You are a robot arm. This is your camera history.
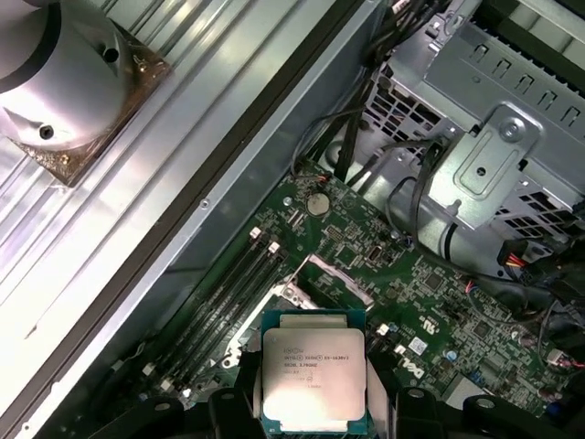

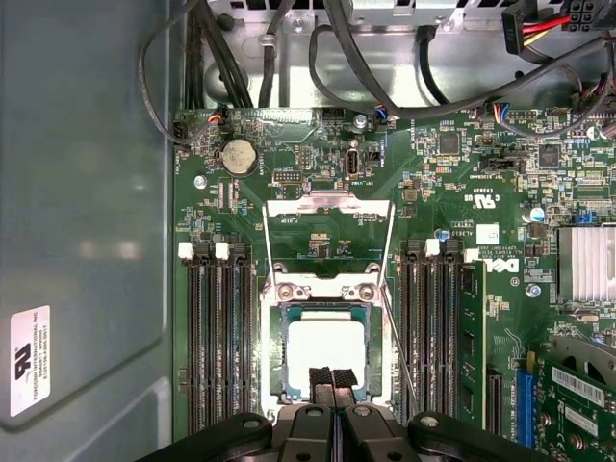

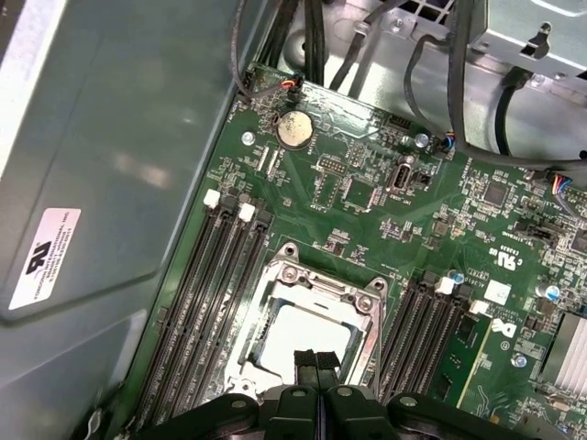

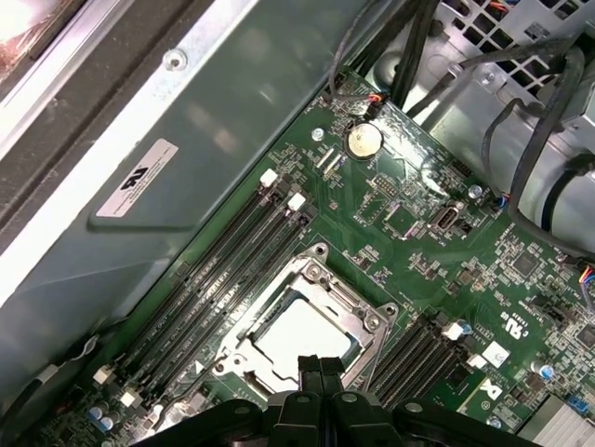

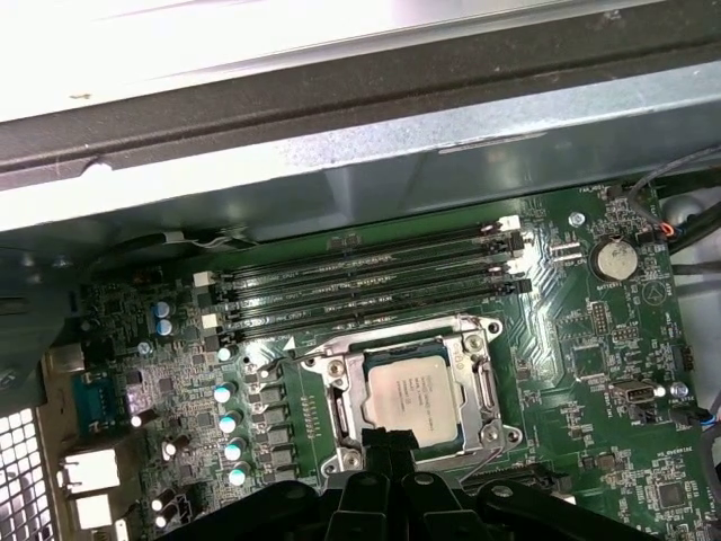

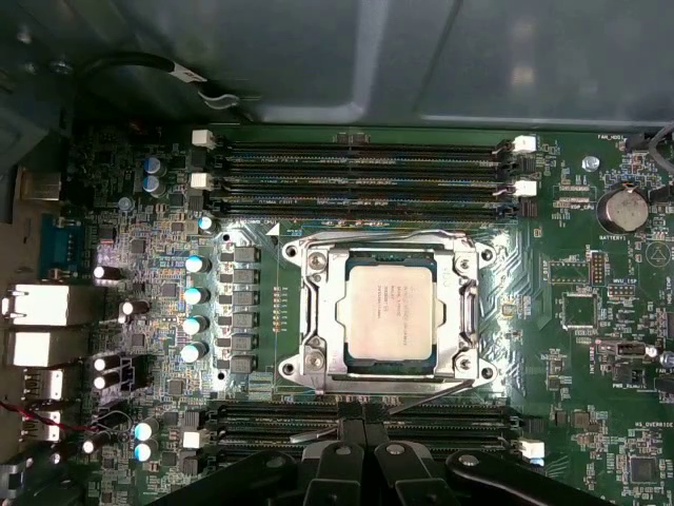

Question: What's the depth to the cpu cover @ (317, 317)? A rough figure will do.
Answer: 19 cm

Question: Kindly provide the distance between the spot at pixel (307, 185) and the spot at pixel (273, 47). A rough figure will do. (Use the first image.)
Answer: 15 cm

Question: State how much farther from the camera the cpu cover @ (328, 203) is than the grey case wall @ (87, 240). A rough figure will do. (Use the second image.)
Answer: 8 cm

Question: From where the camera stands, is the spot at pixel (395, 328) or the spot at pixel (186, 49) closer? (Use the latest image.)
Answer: the spot at pixel (186, 49)

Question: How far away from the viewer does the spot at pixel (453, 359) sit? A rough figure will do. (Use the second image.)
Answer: 22 cm

